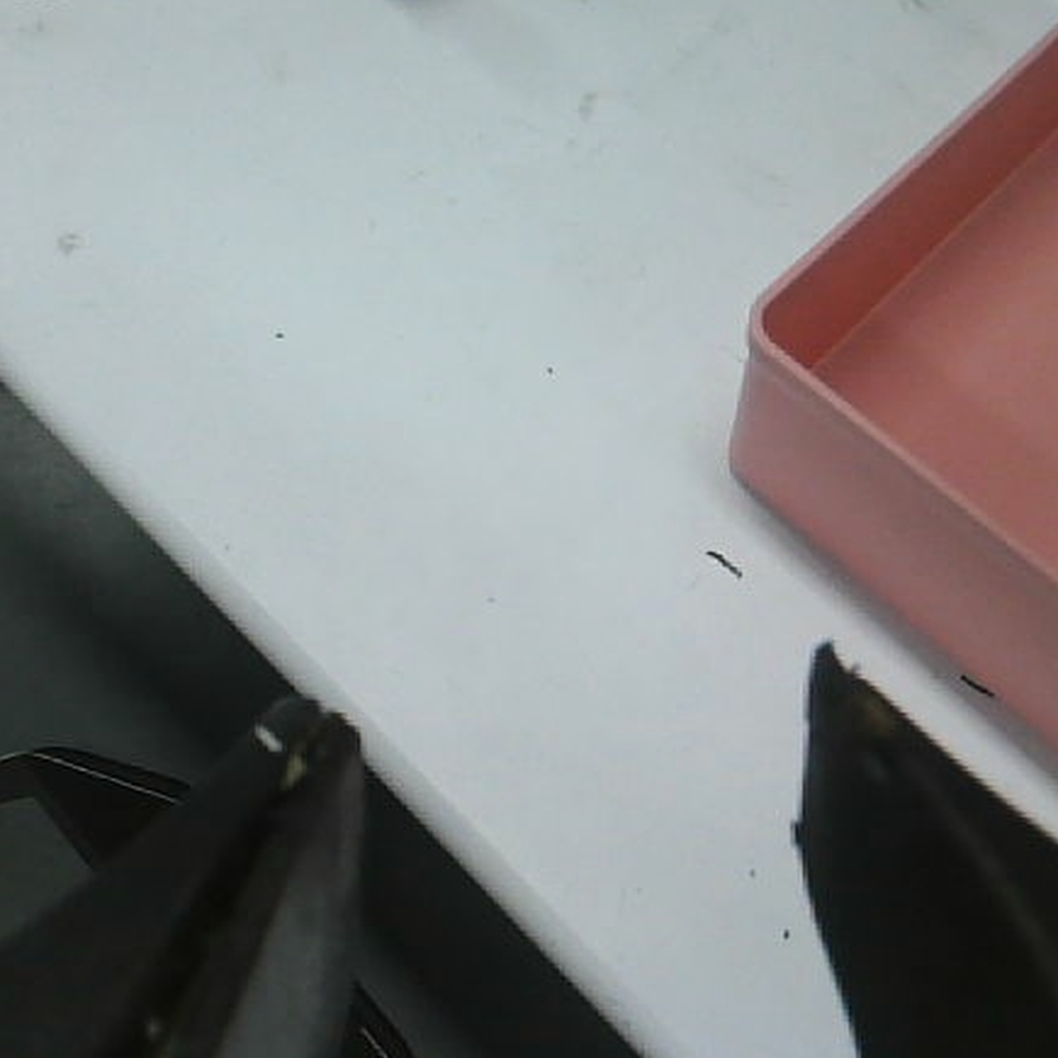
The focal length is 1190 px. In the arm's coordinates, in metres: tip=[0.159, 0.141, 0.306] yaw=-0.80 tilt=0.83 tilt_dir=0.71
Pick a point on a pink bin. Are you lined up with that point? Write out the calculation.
Pink bin: pixel (1042, 387)
Spot straight below the gripper: (519, 981)
Error right in the picture ≈ 0.203 m
Error up in the picture ≈ 0.211 m
Picture right, in the arm's axes = (cos(yaw), sin(yaw)) = (cos(-0.80), sin(-0.80)) = (0.697, -0.717)
Picture up, in the arm's axes = (-sin(yaw), cos(yaw)) = (0.717, 0.697)
Move = error right × picture right + error up × picture up = 0.203 × (0.697, -0.717) + 0.211 × (0.717, 0.697) = (0.293, 0.002) m
New position = tip + move = (0.159, 0.141) + (0.293, 0.002) = (0.452, 0.143) m
Distance to move = √(0.293² + 0.002²) = 0.293 m
Lined up (within 0.02 m)? 0.293 ≥ 0.02, so no
